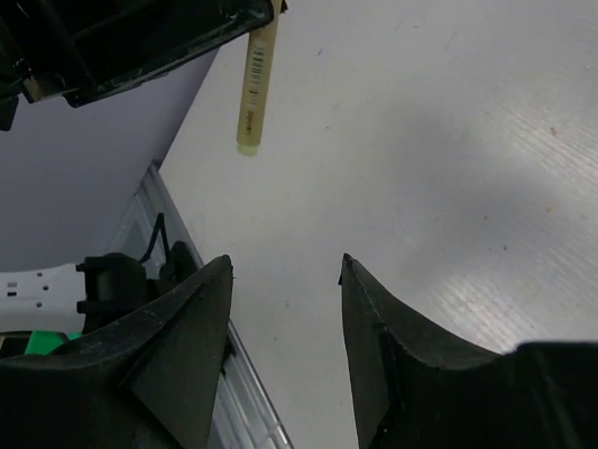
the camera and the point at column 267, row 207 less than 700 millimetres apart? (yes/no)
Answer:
yes
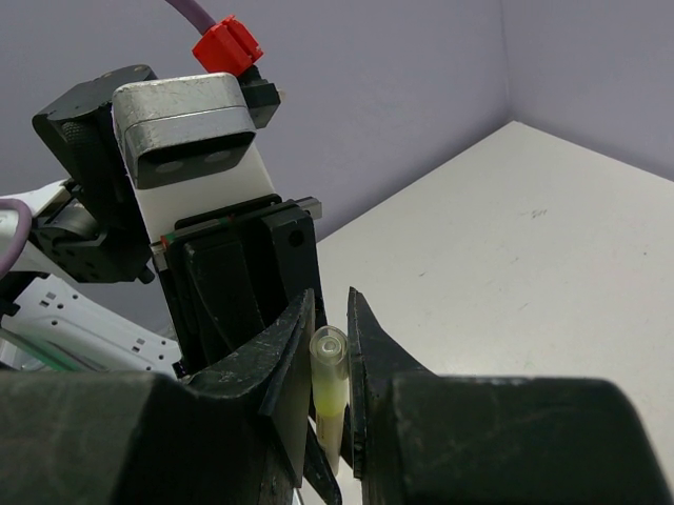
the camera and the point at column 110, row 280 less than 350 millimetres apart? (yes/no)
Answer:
yes
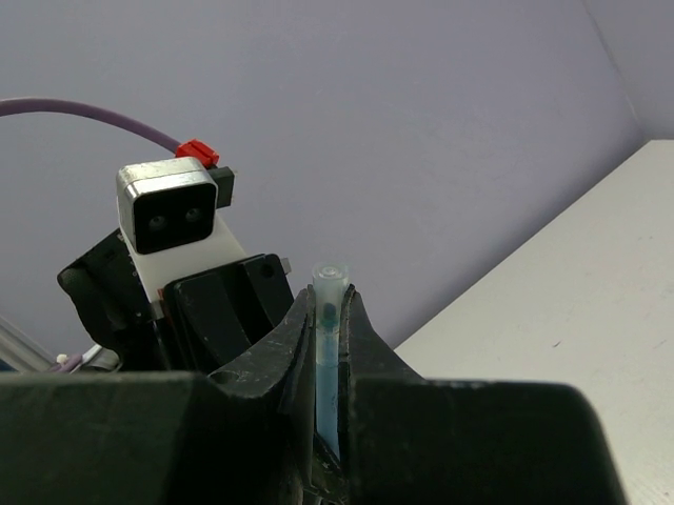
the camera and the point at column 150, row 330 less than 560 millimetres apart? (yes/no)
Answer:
yes
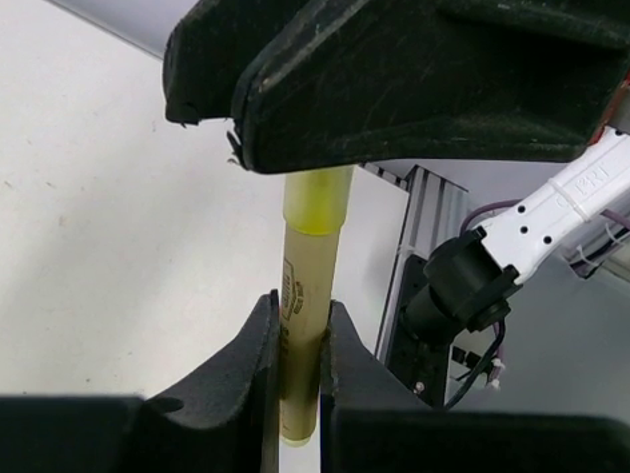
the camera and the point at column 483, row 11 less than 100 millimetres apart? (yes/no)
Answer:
yes
